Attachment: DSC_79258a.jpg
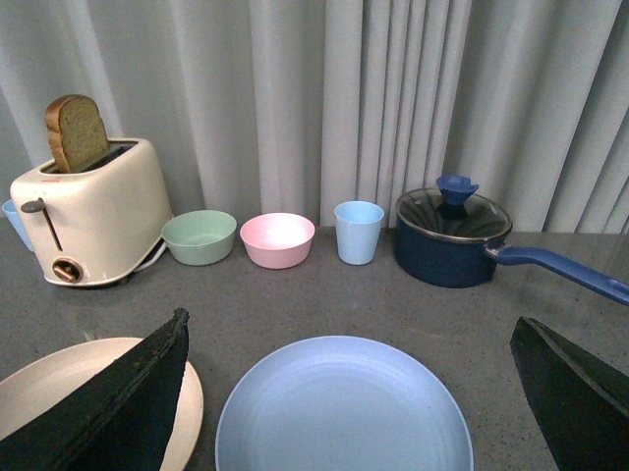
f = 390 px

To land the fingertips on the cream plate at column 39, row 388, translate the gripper 28.6 centimeters to the left, 25.5 centimeters down and 18.6 centimeters forward.
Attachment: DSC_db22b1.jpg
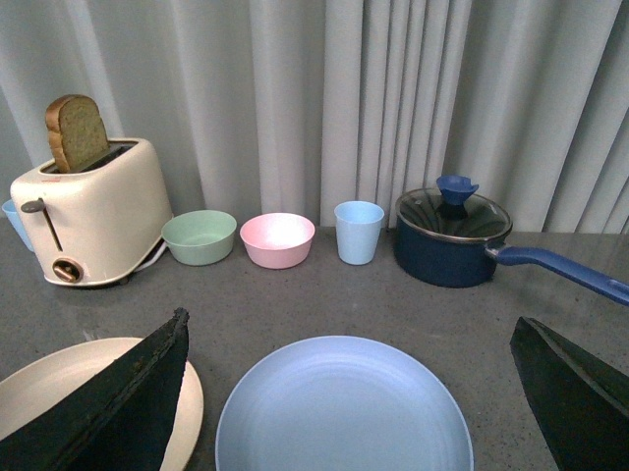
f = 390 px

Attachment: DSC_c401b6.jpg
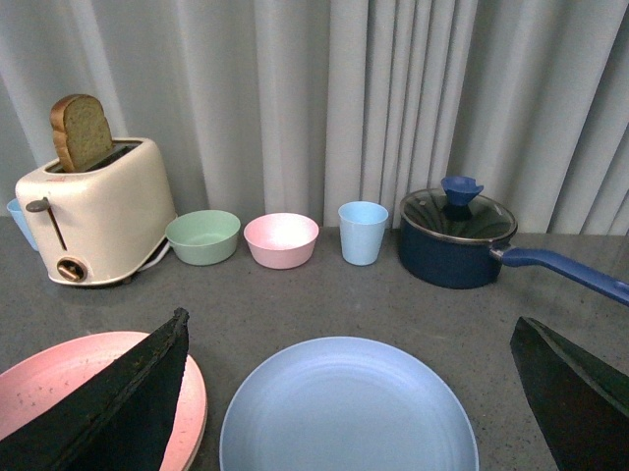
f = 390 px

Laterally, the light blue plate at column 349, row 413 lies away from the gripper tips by 2.5 centimeters to the right.
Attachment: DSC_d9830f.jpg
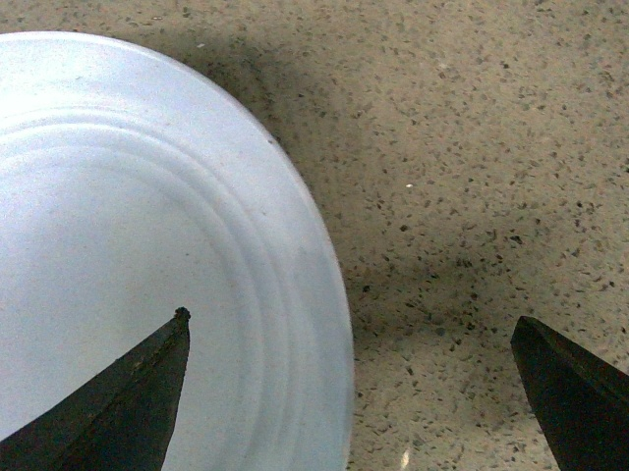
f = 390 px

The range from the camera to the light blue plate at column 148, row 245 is 13.5 centimeters.
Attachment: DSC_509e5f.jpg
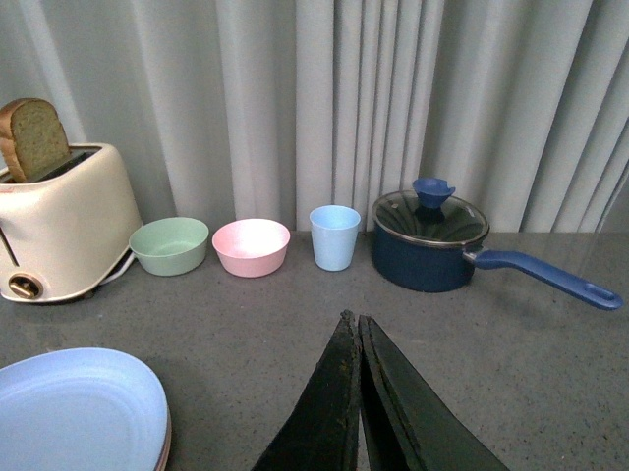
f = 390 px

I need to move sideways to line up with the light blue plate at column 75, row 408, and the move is 23.6 centimeters to the left.
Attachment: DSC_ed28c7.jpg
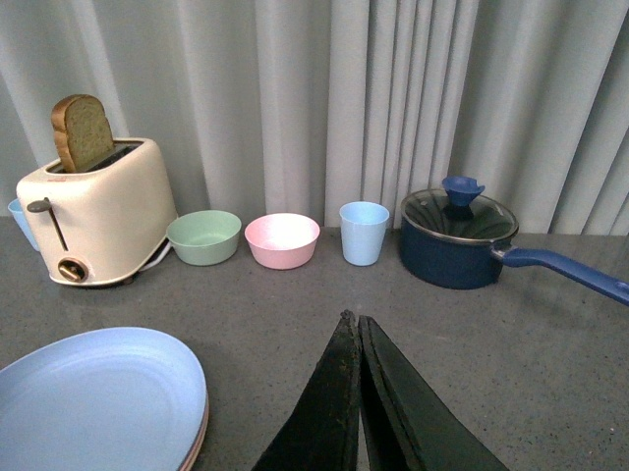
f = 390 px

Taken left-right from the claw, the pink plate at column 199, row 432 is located 10.5 centimeters to the left.
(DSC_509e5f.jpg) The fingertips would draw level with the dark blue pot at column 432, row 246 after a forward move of 36.4 centimeters.
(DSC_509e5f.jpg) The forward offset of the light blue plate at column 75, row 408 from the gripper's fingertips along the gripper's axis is 16.2 centimeters.
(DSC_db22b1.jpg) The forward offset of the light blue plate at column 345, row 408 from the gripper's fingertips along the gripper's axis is 17.6 centimeters.
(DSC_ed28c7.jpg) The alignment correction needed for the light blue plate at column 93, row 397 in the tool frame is 22.5 centimeters to the left and 25.4 centimeters down.
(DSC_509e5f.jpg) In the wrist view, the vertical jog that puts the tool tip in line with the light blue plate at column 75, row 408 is 25.3 centimeters down.
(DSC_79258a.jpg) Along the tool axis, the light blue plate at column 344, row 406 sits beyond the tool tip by 17.9 centimeters.
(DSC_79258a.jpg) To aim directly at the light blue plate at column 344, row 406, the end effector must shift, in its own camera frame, down.
